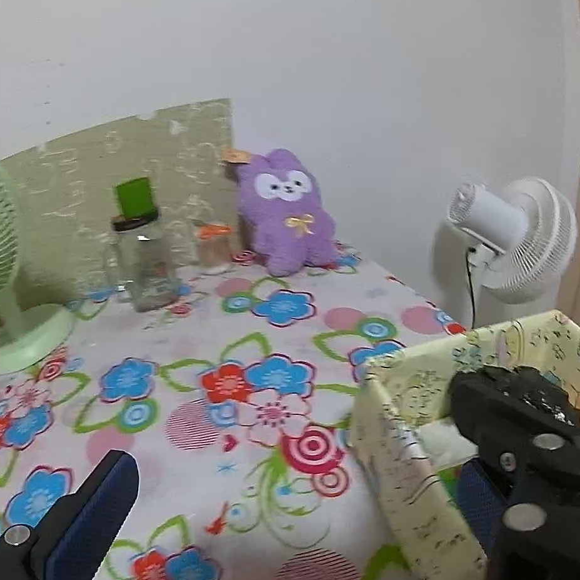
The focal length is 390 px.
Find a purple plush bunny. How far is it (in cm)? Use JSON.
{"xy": [279, 194], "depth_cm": 56.8}
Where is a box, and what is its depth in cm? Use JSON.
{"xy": [404, 388], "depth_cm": 26.5}
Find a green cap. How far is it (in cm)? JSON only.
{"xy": [136, 202], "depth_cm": 46.6}
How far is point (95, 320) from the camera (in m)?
0.54
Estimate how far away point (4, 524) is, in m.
0.25
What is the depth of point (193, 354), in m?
0.44
